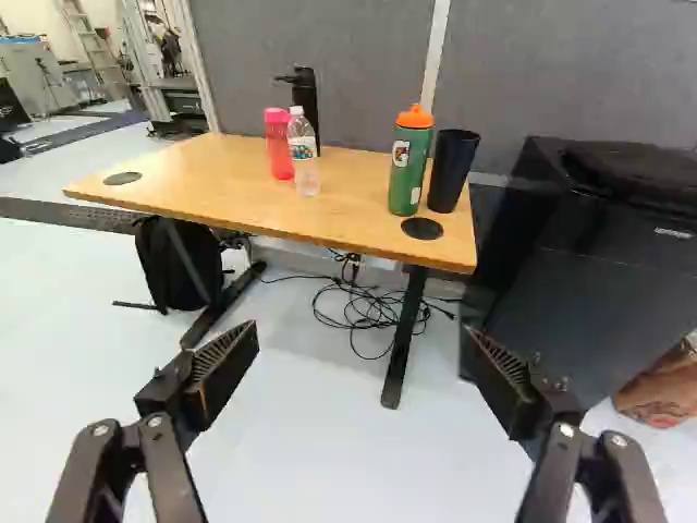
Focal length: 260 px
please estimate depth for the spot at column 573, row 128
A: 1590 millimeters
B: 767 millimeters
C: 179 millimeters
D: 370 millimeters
B: 767 millimeters

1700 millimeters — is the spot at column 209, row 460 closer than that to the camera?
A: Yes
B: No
A: Yes

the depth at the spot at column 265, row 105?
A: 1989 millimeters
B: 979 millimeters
B: 979 millimeters

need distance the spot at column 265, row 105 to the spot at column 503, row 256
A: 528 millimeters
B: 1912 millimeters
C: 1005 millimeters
C: 1005 millimeters

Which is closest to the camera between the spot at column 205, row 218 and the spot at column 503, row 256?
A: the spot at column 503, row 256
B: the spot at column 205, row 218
B: the spot at column 205, row 218

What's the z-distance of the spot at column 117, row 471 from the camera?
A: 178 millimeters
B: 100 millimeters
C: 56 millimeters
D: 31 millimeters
B: 100 millimeters

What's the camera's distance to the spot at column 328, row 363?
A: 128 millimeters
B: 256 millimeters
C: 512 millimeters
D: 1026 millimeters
D: 1026 millimeters

